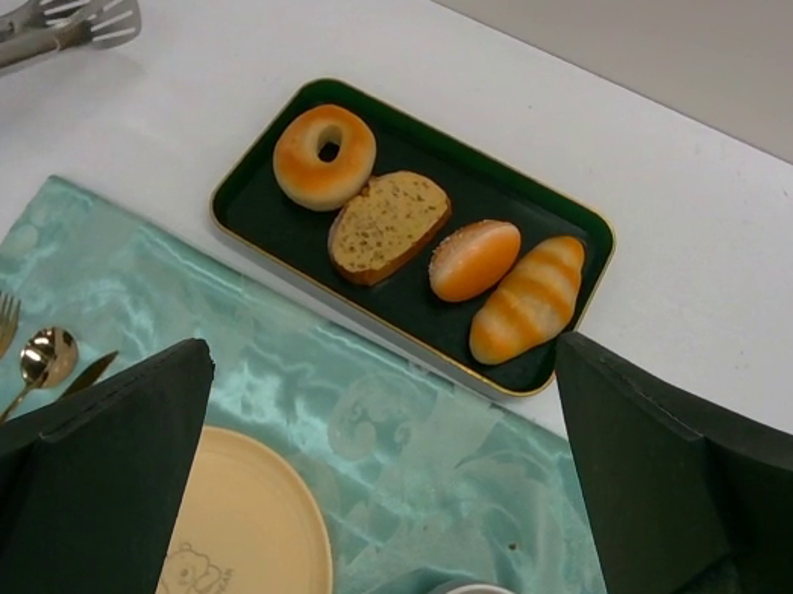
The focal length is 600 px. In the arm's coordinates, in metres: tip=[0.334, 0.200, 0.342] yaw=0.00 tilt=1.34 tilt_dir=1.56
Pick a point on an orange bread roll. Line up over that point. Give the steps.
Orange bread roll: at (529, 308)
Going straight down, the gripper lands at: (370, 493)
Offset right in the image ≈ 0.118 m
Offset up in the image ≈ 0.130 m
Image right, in the arm's axes = (cos(yaw), sin(yaw)) = (cos(0.00), sin(0.00)) = (1.000, 0.000)
Image up, in the arm's axes = (-sin(yaw), cos(yaw)) = (0.000, 1.000)
Move = offset right × image right + offset up × image up = 0.118 × (1.000, 0.000) + 0.130 × (0.000, 1.000) = (0.118, 0.130) m
New position = tip + move = (0.334, 0.200) + (0.118, 0.130) = (0.452, 0.330) m
Length of the move = √(0.118² + 0.130²) = 0.176 m
Lined up already (within 0.02 m)? 0.176 ≥ 0.02, so no
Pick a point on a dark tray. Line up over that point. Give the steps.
Dark tray: at (250, 206)
Going straight down, the gripper lands at: (370, 493)
Offset right in the image ≈ -0.107 m
Offset up in the image ≈ 0.232 m
Image right, in the arm's axes = (cos(yaw), sin(yaw)) = (cos(0.00), sin(0.00)) = (1.000, 0.000)
Image up, in the arm's axes = (-sin(yaw), cos(yaw)) = (0.000, 1.000)
Move = offset right × image right + offset up × image up = -0.107 × (1.000, 0.000) + 0.232 × (0.000, 1.000) = (-0.107, 0.232) m
New position = tip + move = (0.334, 0.200) + (-0.107, 0.232) = (0.227, 0.432) m
Length of the move = √((-0.107)² + 0.232²) = 0.255 m
Lined up already (within 0.02 m)? 0.255 ≥ 0.02, so no
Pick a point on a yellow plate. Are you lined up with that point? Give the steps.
Yellow plate: at (250, 562)
Going straight down, the gripper lands at: (370, 493)
Offset right in the image ≈ -0.080 m
Offset up in the image ≈ -0.045 m
Image right, in the arm's axes = (cos(yaw), sin(yaw)) = (cos(0.00), sin(0.00)) = (1.000, 0.000)
Image up, in the arm's axes = (-sin(yaw), cos(yaw)) = (0.000, 1.000)
Move = offset right × image right + offset up × image up = -0.080 × (1.000, 0.000) + (-0.045) × (0.000, 1.000) = (-0.080, -0.045) m
New position = tip + move = (0.334, 0.200) + (-0.080, -0.045) = (0.254, 0.155) m
Length of the move = √((-0.080)² + (-0.045)²) = 0.092 m
Lined up (within 0.02 m)? 0.092 ≥ 0.02, so no
